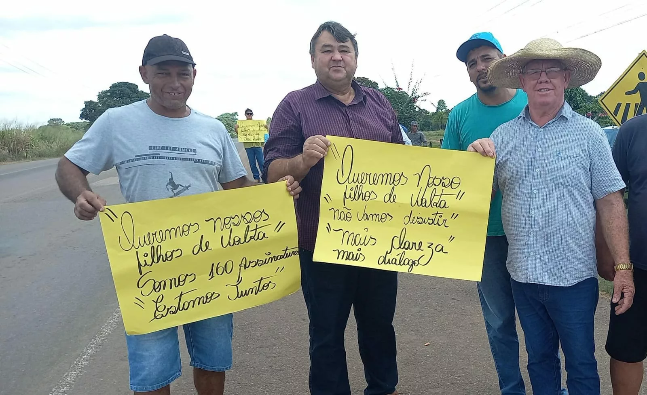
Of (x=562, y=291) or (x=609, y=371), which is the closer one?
(x=562, y=291)

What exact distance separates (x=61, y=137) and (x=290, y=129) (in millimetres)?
37480

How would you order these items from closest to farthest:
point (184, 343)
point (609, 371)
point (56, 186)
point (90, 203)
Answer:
1. point (90, 203)
2. point (609, 371)
3. point (184, 343)
4. point (56, 186)

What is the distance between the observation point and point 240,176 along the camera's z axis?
2.70 m

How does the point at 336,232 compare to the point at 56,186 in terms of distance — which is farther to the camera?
the point at 56,186

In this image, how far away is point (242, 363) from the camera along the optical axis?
3.53m

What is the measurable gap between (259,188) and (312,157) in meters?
0.31

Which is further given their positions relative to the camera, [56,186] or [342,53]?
[56,186]

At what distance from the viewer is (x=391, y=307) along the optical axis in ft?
9.44

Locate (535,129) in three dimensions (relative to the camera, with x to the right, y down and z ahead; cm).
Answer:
(100, -32, 237)

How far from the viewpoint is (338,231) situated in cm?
255

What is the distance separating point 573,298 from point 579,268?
0.48 ft

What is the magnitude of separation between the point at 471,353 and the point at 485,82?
193 centimetres

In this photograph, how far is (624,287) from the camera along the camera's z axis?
2268 millimetres

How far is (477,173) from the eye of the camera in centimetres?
250

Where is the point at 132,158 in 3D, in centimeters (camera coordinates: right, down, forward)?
(-90, -18, 236)

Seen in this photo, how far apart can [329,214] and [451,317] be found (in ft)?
7.32

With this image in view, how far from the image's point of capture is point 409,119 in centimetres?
1532

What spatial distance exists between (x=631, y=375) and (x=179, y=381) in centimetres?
267

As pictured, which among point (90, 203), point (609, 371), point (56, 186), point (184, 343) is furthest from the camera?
point (56, 186)

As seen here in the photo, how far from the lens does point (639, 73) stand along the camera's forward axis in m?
5.64

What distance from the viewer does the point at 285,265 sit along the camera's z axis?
2641 millimetres

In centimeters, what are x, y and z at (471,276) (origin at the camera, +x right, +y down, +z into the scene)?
(74, 40, 253)
